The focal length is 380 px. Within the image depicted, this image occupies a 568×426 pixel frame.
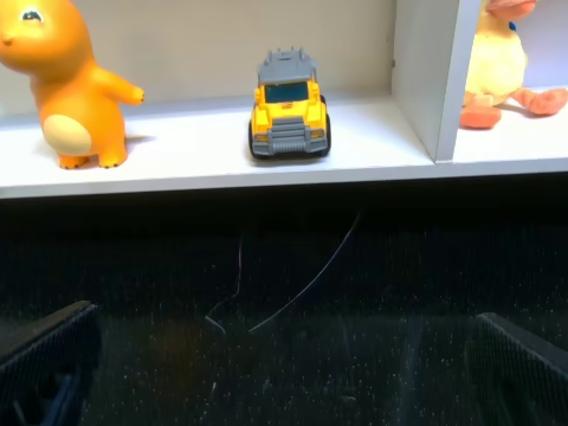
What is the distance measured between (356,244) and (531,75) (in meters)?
0.256

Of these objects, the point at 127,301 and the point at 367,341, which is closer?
the point at 367,341

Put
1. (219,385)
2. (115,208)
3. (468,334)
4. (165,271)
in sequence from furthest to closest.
(115,208) → (165,271) → (468,334) → (219,385)

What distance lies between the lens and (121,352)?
27.5cm

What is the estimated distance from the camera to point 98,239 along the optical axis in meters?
0.394

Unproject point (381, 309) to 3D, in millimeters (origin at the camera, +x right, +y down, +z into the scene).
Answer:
(74, 73, 294)

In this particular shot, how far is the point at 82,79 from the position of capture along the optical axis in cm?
29.1

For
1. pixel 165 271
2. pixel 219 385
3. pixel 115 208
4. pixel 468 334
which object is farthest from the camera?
pixel 115 208

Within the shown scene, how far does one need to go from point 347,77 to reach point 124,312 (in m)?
0.346

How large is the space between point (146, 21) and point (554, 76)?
43.7cm

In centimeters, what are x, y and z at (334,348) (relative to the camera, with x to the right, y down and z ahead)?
(3.5, 9.4, 26.8)

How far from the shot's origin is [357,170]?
29.5 centimetres

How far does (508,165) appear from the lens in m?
0.288

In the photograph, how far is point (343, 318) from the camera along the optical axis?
0.947 ft

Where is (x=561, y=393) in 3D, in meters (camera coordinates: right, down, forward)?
(0.048, 0.031, 0.068)

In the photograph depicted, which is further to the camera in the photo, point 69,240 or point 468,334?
point 69,240

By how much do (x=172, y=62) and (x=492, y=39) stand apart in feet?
1.080

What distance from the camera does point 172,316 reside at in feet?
0.986

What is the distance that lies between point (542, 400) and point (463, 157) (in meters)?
0.247

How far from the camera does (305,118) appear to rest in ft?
0.916

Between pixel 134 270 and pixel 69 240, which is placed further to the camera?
pixel 69 240

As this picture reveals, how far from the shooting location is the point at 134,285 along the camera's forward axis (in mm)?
333

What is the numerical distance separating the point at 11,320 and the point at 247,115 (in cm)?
28.8
